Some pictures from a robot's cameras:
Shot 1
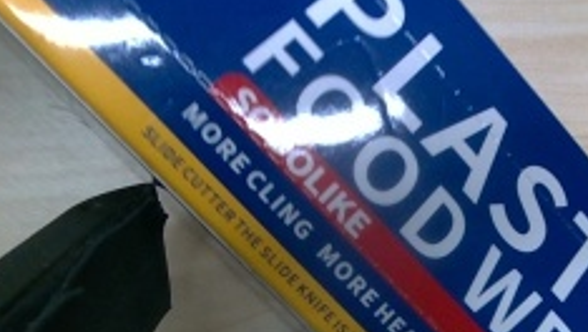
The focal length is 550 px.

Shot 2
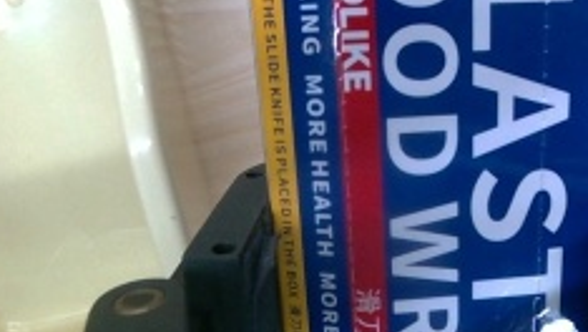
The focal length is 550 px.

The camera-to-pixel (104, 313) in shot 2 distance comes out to 0.07 m.
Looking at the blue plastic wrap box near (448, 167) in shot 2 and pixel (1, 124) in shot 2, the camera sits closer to the blue plastic wrap box near (448, 167) in shot 2.
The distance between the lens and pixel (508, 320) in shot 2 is 0.08 m.
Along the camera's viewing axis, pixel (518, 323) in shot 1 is 0.09 m out.
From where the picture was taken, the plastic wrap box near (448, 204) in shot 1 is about 0.09 m away.
